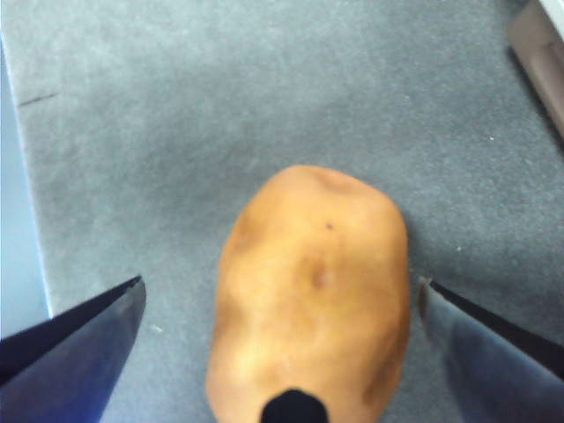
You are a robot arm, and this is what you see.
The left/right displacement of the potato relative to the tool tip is 0.6 cm right.
